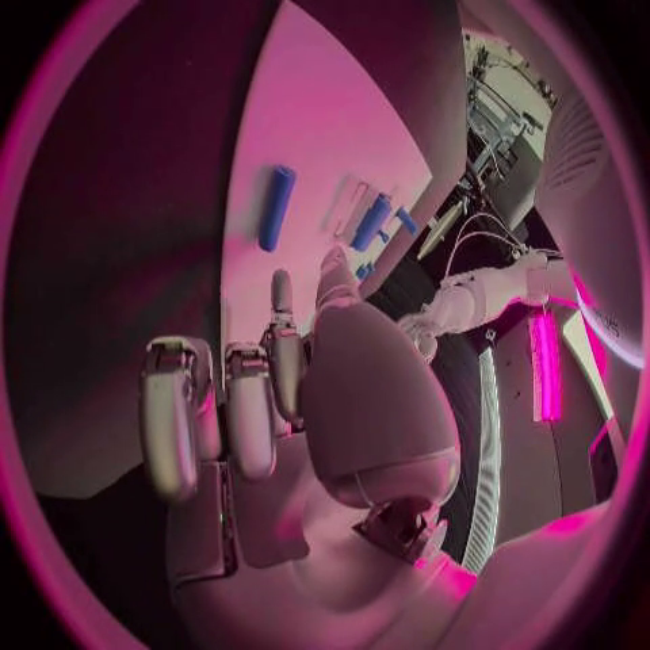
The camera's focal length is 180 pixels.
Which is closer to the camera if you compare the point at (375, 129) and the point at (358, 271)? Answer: the point at (375, 129)
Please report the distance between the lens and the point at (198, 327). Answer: 5.8 in
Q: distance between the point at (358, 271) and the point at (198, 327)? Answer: 11.3 in
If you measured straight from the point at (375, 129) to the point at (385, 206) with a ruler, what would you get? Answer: 2.7 in
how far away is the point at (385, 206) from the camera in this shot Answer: 6.8 in
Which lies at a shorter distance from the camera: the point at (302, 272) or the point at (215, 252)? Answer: the point at (215, 252)
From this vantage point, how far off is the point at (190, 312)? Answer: 5.1 in
